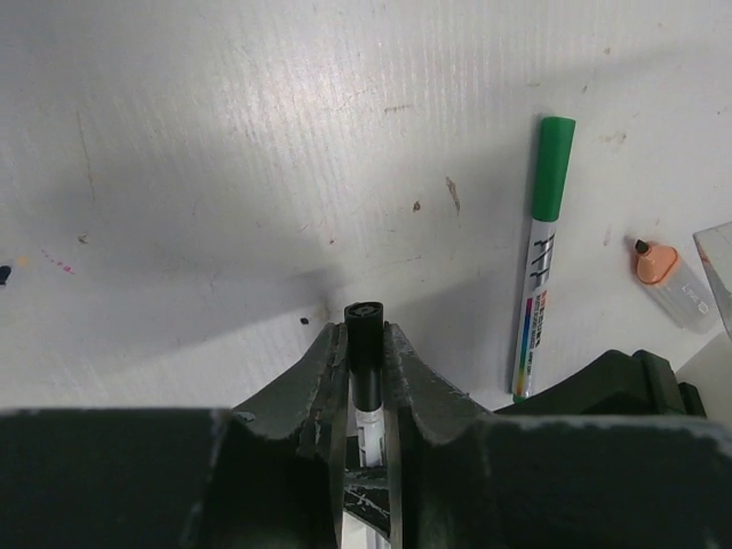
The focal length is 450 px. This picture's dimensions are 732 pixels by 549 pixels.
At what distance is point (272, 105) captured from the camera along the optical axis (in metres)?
0.135

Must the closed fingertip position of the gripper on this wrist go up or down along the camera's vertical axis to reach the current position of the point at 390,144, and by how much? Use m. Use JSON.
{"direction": "up", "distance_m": 0.065}

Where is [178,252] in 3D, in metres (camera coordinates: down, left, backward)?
(-0.008, 0.059, -0.141)

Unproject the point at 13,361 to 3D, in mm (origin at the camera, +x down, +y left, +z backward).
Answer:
(25, 106, -133)

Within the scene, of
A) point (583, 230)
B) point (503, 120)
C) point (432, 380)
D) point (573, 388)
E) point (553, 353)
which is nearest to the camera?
point (432, 380)

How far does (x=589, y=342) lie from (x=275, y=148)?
7.87 inches

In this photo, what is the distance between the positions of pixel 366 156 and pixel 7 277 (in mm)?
112

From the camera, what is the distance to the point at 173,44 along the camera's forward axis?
0.392 ft

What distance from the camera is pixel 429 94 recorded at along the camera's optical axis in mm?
154

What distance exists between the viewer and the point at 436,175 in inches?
6.59

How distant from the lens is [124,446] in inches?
1.26

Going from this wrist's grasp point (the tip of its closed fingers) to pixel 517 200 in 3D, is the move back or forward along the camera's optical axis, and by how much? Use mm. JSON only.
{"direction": "forward", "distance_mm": 38}

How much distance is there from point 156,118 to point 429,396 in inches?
4.14

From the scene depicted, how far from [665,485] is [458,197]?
15.3cm

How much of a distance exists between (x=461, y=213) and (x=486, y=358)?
78 mm

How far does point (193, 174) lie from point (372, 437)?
0.351 feet

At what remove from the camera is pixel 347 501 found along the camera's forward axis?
0.175 m

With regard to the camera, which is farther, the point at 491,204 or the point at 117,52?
the point at 491,204

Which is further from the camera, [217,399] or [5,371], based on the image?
[217,399]

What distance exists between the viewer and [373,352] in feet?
0.452

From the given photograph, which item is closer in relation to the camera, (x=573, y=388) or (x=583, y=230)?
(x=573, y=388)

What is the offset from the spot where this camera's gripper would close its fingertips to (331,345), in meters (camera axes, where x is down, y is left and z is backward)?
(0.000, 0.009, 0.031)

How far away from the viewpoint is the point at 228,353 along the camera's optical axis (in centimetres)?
16.1

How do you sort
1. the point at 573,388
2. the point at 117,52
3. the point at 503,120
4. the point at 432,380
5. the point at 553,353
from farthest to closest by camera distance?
the point at 553,353 → the point at 503,120 → the point at 573,388 → the point at 117,52 → the point at 432,380

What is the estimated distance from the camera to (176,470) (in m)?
0.031

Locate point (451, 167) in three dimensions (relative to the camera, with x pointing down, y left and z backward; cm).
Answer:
(-4.2, -3.2, -16.9)

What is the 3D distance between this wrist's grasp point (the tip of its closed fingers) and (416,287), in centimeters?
4.2
